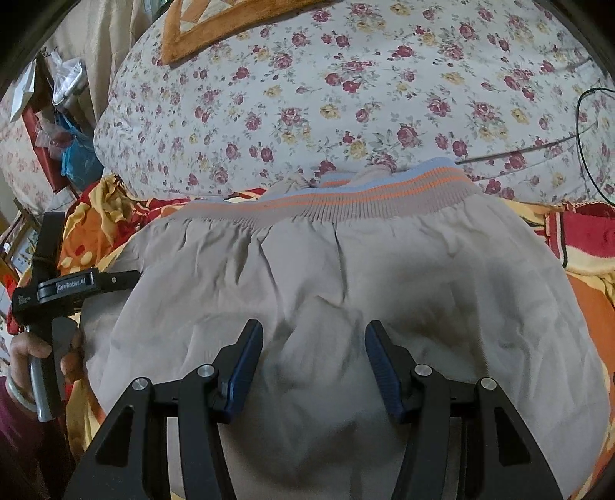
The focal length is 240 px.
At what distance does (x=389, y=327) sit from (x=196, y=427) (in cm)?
9.8

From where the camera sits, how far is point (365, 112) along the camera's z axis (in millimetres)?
248

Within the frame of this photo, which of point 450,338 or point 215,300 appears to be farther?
point 215,300

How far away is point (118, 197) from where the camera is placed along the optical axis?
45.8cm

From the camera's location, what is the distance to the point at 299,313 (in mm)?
130

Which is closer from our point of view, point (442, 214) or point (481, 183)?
point (442, 214)

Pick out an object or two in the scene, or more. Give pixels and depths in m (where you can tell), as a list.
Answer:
- white floral bedsheet (346,96): 0.250 m
- black cable (578,129)
- folded beige garment (346,277)

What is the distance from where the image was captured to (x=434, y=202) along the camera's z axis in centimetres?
16.2

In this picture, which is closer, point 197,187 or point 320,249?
point 320,249

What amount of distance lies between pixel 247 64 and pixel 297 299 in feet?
1.281

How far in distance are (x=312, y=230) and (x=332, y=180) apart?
0.387ft

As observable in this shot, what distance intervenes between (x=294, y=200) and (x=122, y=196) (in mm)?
569

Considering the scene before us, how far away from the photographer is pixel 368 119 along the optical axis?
250 mm

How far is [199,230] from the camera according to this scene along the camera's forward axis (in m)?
0.212

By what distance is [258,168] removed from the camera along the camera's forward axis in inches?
13.01

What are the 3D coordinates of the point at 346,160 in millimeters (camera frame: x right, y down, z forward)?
(44, -131, 281)

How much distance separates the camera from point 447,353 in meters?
0.094

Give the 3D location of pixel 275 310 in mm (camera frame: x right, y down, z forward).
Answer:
(-22, 29, 138)
